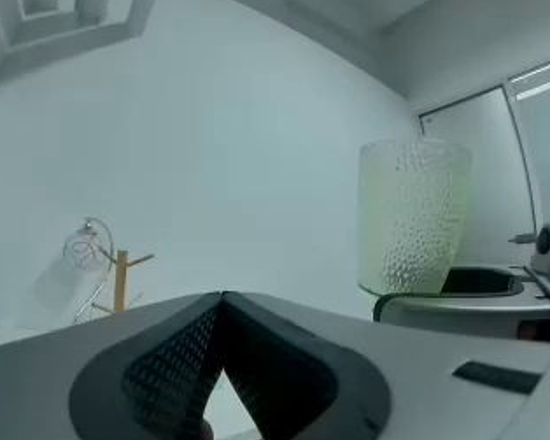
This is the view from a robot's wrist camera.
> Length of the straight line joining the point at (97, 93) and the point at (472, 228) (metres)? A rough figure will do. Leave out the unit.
3.0
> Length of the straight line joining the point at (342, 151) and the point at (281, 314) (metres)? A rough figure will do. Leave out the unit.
1.7
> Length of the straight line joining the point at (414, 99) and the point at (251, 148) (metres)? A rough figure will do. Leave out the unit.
2.3
